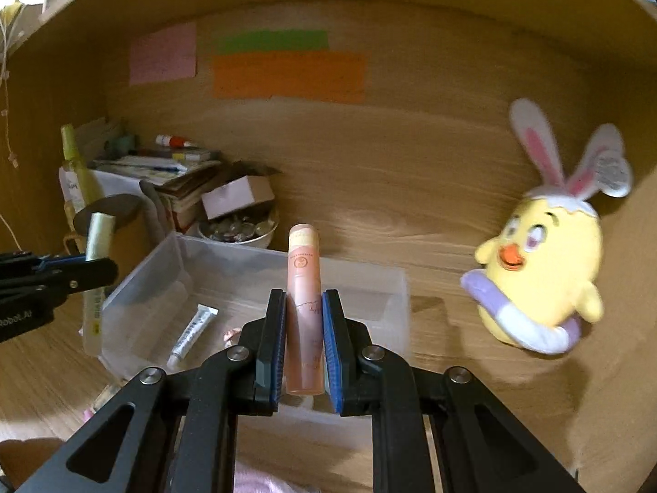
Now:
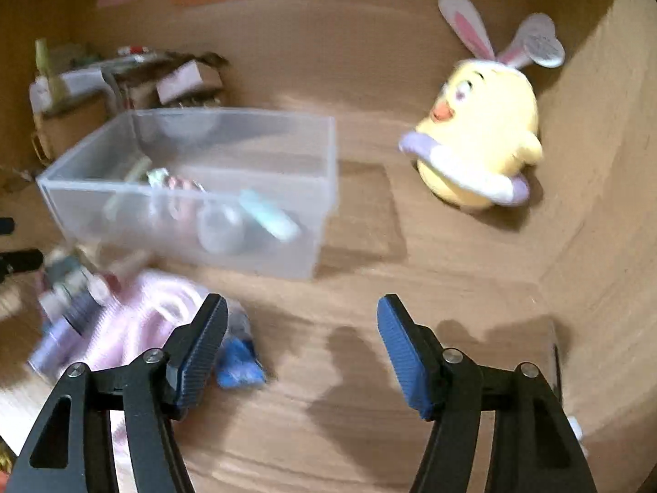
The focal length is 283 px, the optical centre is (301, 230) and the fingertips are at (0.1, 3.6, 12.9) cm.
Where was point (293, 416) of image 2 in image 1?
out of view
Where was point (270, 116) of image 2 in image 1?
[336, 263]
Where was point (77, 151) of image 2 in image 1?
[125, 284]
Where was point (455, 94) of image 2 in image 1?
[527, 239]
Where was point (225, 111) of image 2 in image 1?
[286, 253]
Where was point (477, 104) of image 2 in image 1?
[548, 254]
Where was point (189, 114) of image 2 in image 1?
[245, 250]
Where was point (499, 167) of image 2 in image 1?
[560, 318]
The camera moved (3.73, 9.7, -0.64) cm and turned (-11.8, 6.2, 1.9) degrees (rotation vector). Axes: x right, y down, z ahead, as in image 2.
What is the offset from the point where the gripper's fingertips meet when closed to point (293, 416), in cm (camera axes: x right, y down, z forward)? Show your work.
Same point in image 1: out of view, so can't triangulate
Estimated depth ≈ 13.8 cm
Right of the camera ≈ -0.5 cm
Down from the camera ≈ 10.8 cm
Offset = (right, down, depth) − fingertips = (-0.5, 10.8, 13.8) − (0.1, 3.6, 12.9) = (-0.6, 7.2, 0.9) cm
Would closing now pinch that exact spot? no
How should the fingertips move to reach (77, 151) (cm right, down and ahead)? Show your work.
Same point in image 1: (125, 284)
Lens distortion: too large to triangulate
Estimated depth ≈ 20.9 cm
Right of the camera ≈ -22.4 cm
Down from the camera ≈ -7.8 cm
Offset = (right, down, depth) − fingertips = (-22.4, -7.8, 20.9) − (0.1, 3.6, 12.9) = (-22.5, -11.4, 8.0) cm
Would closing now pinch that exact spot? no
